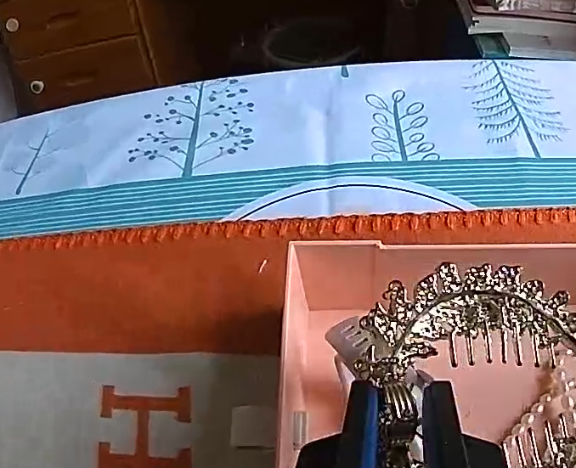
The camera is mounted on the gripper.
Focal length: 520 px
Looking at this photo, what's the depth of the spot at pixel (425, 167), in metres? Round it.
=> Close to 0.29 m.
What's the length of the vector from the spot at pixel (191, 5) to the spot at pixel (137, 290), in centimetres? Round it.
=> It's about 107 cm.
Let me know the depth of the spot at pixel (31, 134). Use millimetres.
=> It's about 369 mm away.
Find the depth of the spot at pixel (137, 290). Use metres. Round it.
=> About 0.26 m.
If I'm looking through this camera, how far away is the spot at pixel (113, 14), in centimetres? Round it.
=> Approximately 96 cm.
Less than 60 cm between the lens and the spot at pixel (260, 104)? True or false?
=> true
